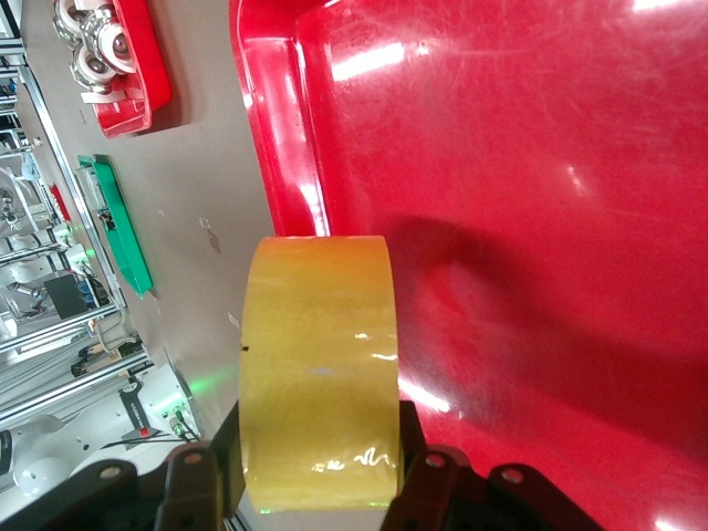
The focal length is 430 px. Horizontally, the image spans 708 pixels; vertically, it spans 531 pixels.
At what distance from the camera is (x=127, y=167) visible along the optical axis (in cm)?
73.9

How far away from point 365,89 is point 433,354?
14.3 centimetres

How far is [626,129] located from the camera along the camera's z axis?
12.5 centimetres

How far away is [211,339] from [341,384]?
23.79 inches

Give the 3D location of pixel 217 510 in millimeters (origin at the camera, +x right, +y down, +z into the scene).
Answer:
(-30, 52, 90)

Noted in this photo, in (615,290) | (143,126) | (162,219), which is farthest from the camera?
(162,219)

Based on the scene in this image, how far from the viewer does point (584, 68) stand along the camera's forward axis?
12.7 centimetres

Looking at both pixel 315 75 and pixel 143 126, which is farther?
pixel 143 126

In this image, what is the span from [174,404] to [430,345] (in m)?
1.10

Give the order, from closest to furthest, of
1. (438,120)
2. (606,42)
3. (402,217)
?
1. (606,42)
2. (438,120)
3. (402,217)

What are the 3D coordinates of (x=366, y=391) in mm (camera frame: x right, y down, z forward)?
(3, 38, 133)

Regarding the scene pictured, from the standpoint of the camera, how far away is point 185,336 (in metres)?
0.88

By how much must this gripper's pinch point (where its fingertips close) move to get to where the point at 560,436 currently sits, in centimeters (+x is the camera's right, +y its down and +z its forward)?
(10.0, 1.4, 2.2)

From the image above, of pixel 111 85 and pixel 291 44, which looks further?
pixel 111 85

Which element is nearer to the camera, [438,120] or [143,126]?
[438,120]

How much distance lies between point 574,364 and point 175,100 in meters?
0.43

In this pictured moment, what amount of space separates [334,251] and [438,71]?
0.08 m

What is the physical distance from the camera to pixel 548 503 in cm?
9.6

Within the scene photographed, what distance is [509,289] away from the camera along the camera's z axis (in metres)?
0.18

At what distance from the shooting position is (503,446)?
21.7 centimetres

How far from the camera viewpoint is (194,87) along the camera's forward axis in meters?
0.38

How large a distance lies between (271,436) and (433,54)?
152 millimetres

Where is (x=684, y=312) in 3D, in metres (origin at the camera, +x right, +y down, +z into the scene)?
(0.100, 0.014, 0.130)

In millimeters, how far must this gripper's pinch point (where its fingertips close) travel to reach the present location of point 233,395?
599

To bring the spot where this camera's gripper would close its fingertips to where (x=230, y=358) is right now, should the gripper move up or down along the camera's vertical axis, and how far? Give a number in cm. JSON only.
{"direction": "down", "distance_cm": 7.7}

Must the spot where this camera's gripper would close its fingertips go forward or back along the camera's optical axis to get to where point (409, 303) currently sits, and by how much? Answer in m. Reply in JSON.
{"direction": "forward", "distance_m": 0.073}

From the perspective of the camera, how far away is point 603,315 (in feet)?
0.49
